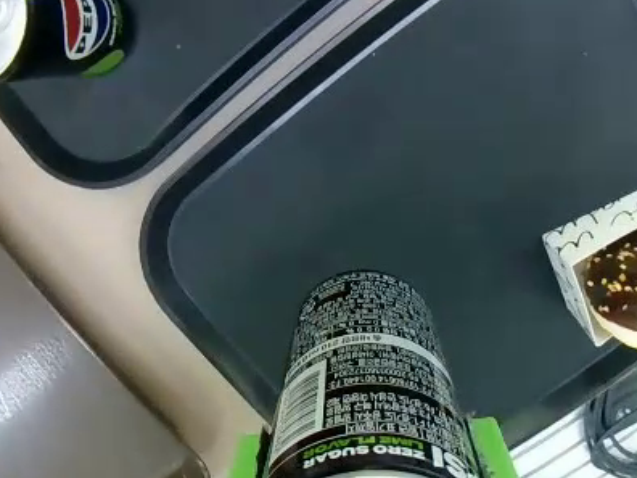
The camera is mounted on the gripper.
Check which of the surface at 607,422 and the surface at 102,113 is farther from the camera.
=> the surface at 607,422
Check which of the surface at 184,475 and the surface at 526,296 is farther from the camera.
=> the surface at 184,475
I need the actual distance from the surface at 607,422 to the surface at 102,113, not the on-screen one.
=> 52.2 cm
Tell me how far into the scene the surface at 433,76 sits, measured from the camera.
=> 30.6 cm
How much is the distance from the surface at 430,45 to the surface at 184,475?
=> 33.1 cm
